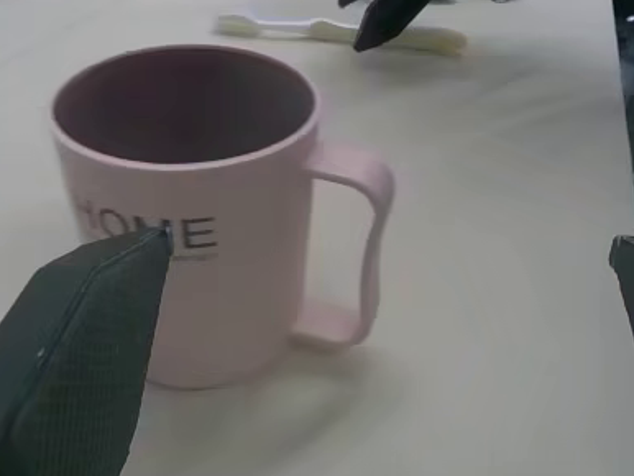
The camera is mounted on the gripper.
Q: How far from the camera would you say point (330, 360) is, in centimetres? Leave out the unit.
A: 22.6
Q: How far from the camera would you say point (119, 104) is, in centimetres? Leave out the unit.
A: 21.3
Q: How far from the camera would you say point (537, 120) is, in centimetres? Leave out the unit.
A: 37.3
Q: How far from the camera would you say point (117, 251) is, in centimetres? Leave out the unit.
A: 8.4
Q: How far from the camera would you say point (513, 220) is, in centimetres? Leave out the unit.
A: 29.3
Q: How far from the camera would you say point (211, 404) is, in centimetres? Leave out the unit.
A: 21.1
